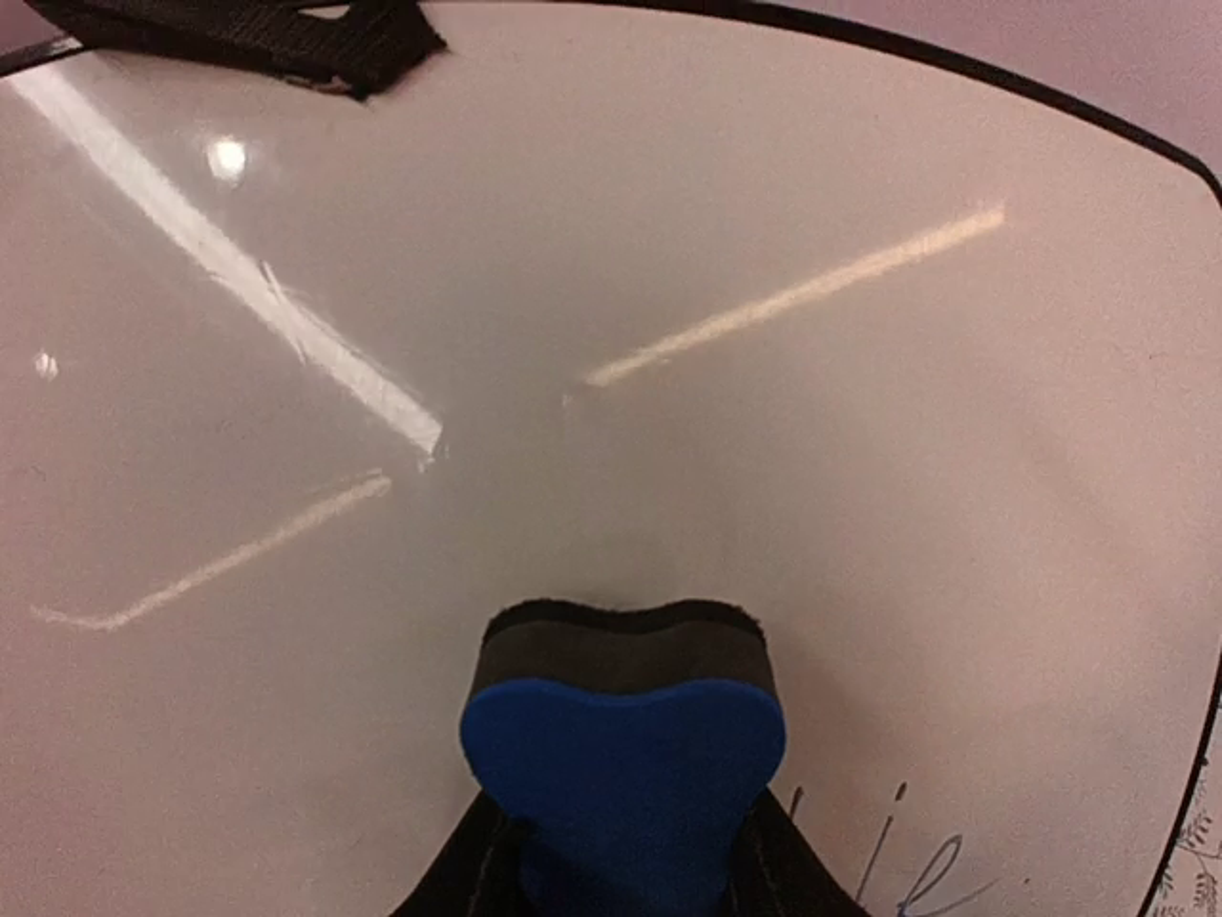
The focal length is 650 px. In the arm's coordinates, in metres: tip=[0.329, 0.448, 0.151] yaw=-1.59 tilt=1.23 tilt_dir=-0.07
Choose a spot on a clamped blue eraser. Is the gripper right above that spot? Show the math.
Clamped blue eraser: at (625, 734)
Spot straight below the gripper: (623, 788)
Offset right in the image ≈ -0.006 m
Offset up in the image ≈ -0.004 m
Image right, in the arm's axes = (cos(yaw), sin(yaw)) = (cos(-1.59), sin(-1.59)) = (-0.019, -1.000)
Image up, in the arm's axes = (-sin(yaw), cos(yaw)) = (1.000, -0.019)
Move = offset right · image right + offset up · image up = -0.006 · (-0.019, -1.000) + (-0.004) · (1.000, -0.019) = (-0.004, 0.006) m
Target = tip + move = (0.329, 0.448) + (-0.004, 0.006) = (0.325, 0.454) m
Length of the move = √((-0.004)² + 0.006²) = 0.007 m
Lined up (within 0.02 m)? 0.007 < 0.02, so yes
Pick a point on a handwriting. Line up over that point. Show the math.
Handwriting: at (932, 872)
Spot straight below the gripper: (623, 788)
Offset right in the image ≈ 0.084 m
Offset up in the image ≈ -0.014 m
Image right, in the arm's axes = (cos(yaw), sin(yaw)) = (cos(-1.59), sin(-1.59)) = (-0.019, -1.000)
Image up, in the arm's axes = (-sin(yaw), cos(yaw)) = (1.000, -0.019)
Move = offset right · image right + offset up · image up = 0.084 · (-0.019, -1.000) + (-0.014) · (1.000, -0.019) = (-0.016, -0.084) m
Target = tip + move = (0.329, 0.448) + (-0.016, -0.084) = (0.313, 0.364) m
Length of the move = √((-0.016)² + (-0.084)²) = 0.086 m
Already lined up (within 0.02 m)? 0.086 ≥ 0.02, so no
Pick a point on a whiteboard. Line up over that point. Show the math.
Whiteboard: at (764, 383)
Spot straight below the gripper: (623, 788)
Offset right in the image ≈ 0.020 m
Offset up in the image ≈ 0.057 m
Image right, in the arm's axes = (cos(yaw), sin(yaw)) = (cos(-1.59), sin(-1.59)) = (-0.019, -1.000)
Image up, in the arm's axes = (-sin(yaw), cos(yaw)) = (1.000, -0.019)
Move = offset right · image right + offset up · image up = 0.020 · (-0.019, -1.000) + 0.057 · (1.000, -0.019) = (0.057, -0.021) m
Target = tip + move = (0.329, 0.448) + (0.057, -0.021) = (0.386, 0.427) m
Length of the move = √(0.057² + (-0.021)²) = 0.061 m
Already lined up (within 0.02 m)? 0.061 ≥ 0.02, so no
